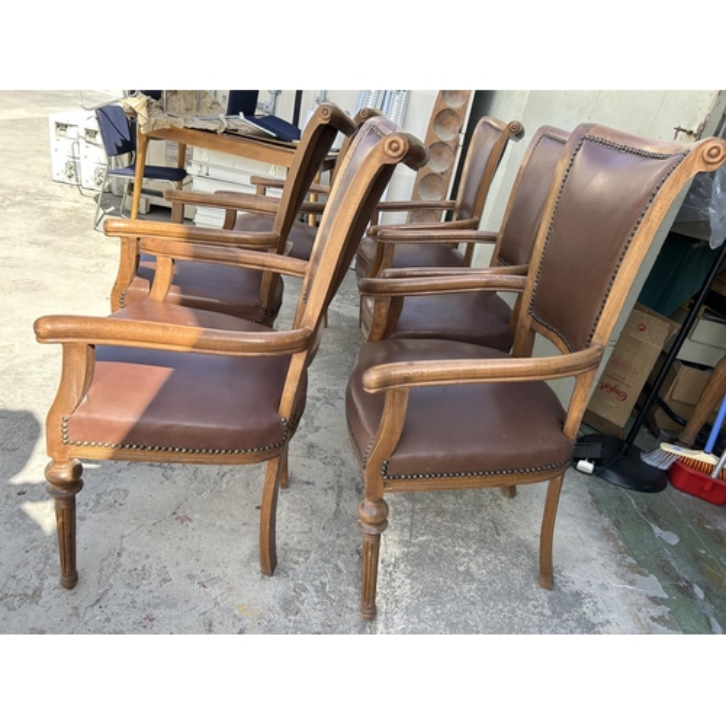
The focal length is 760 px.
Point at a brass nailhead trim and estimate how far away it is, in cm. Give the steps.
Pixel: (174, 449)
Edge pixels: (61, 437), (285, 443)
Apparent size = √((285 − 61)² + (443 − 437)²) = 224 px
Actual size ≈ 42.1 cm
Distance = focal length × actual size / apparent size = 760 × 42.1 / 224 = 142.8 cm
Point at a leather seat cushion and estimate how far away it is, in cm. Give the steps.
Pixel: (185, 394)
Edge pixels: (89, 391), (304, 394)
Apparent size = √((304 − 89)² + (394 − 391)²) = 215 px
Actual size ≈ 41.5 cm
Distance = focal length × actual size / apparent size = 760 × 41.5 / 215 = 146.7 cm
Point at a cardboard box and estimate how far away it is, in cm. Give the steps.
Pixel: (627, 370)
Edge pixels: (598, 430), (655, 312)
Apparent size = √((655 − 598)² + (430 − 312)²) = 131 px
Actual size ≈ 41.0 cm
Distance = focal length × actual size / apparent size = 760 × 41.0 / 131 = 237.9 cm
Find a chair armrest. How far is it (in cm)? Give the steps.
Pixel: (167, 336)
Edge pixels: (34, 327), (307, 344)
Apparent size = √((307 − 34)² + (344 − 327)²) = 274 px
Actual size ≈ 48.9 cm
Distance = focal length × actual size / apparent size = 760 × 48.9 / 274 = 135.6 cm
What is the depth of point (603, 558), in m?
1.900
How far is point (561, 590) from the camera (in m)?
1.775
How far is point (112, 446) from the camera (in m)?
1.432
